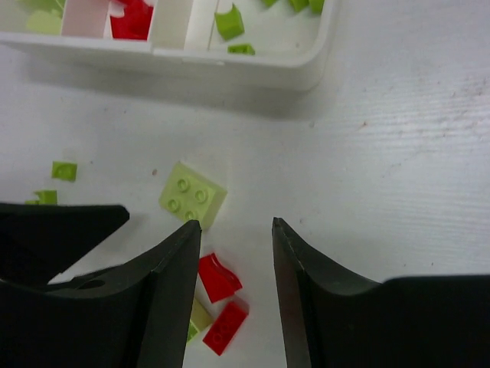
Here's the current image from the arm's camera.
What about the green lego at (x=189, y=195), within 0.17 m of the jaw tips? Answer: Yes
Need the left-right offset of the lime green brick at (x=63, y=170) wrt the fingertips. Answer: 0.160 m left
Sideways, where's the red lego at (x=222, y=284) compared to the fingertips? Answer: 0.011 m left
